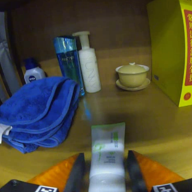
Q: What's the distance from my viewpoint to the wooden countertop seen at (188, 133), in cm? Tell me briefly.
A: About 16.7 centimeters.
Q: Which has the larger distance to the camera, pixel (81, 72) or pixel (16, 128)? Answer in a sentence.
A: My answer is pixel (81, 72).
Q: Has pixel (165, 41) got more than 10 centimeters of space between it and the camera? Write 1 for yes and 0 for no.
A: 1
